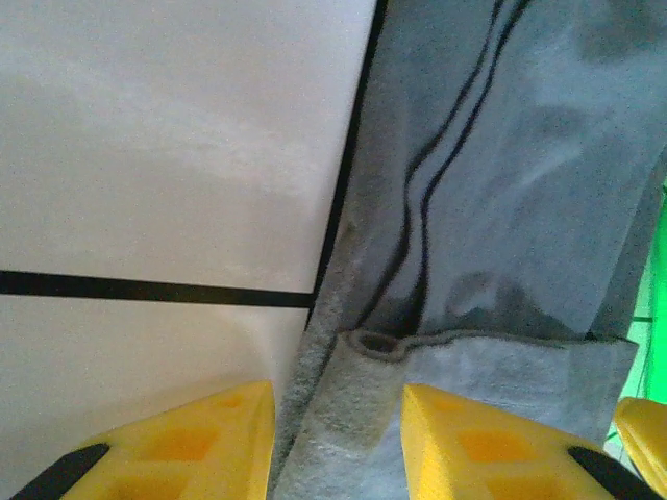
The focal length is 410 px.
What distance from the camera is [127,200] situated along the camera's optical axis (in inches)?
2.90

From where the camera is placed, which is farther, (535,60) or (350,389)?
(535,60)

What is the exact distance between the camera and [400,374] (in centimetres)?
10.7

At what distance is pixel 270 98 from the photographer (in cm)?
8.8

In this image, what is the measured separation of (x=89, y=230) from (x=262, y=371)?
5.0 centimetres

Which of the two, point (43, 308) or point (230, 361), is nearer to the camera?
point (43, 308)

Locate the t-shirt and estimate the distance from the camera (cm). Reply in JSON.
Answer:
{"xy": [500, 157], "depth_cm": 13.7}

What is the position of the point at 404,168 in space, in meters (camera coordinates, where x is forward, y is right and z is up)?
(0.110, 0.020, 0.022)

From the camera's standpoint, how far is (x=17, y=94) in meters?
0.06

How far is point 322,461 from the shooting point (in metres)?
0.10

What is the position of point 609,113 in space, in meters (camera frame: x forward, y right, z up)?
(0.170, 0.116, 0.058)

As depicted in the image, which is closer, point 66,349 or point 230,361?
point 66,349

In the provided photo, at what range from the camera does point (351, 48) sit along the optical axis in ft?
0.32

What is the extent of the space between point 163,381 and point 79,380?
1.5 cm

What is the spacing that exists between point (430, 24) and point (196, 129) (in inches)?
2.67

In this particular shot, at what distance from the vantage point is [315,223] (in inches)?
4.00

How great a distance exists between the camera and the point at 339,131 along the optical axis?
101mm

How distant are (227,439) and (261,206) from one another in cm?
4.7
